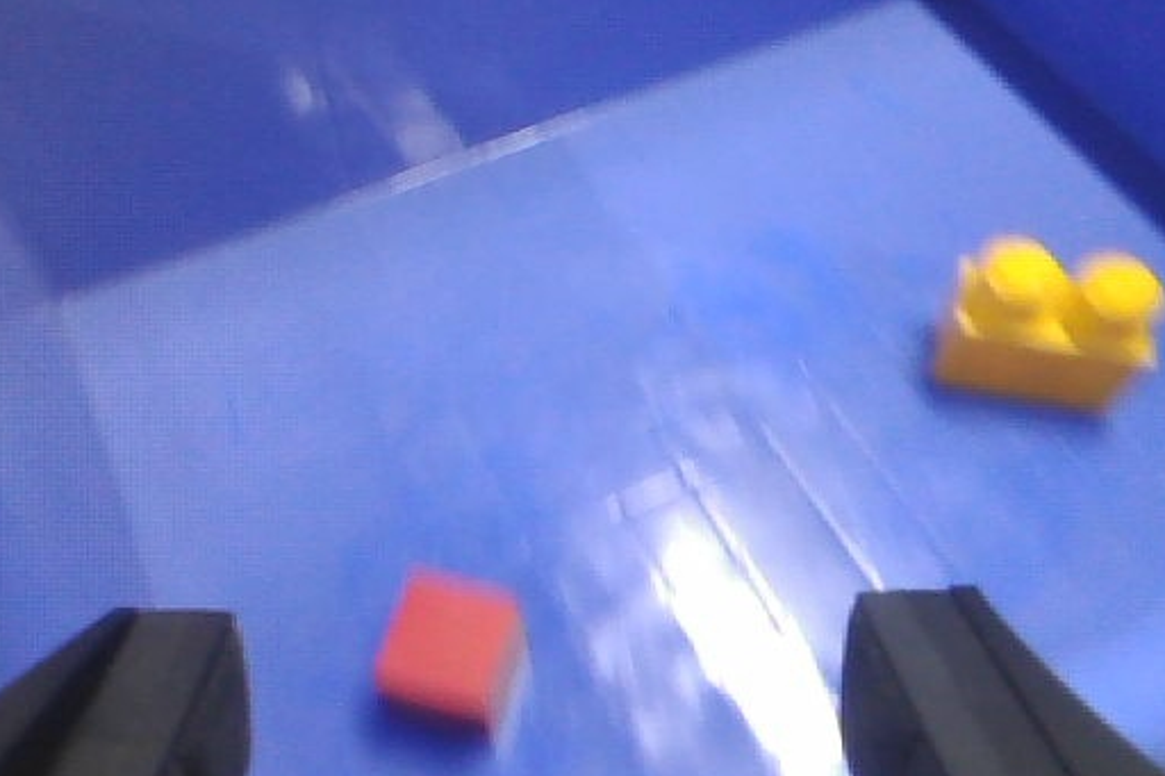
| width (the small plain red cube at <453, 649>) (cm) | 4 |
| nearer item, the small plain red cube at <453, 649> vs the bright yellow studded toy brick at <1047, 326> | small plain red cube |
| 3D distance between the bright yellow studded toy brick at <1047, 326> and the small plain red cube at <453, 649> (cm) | 22 |
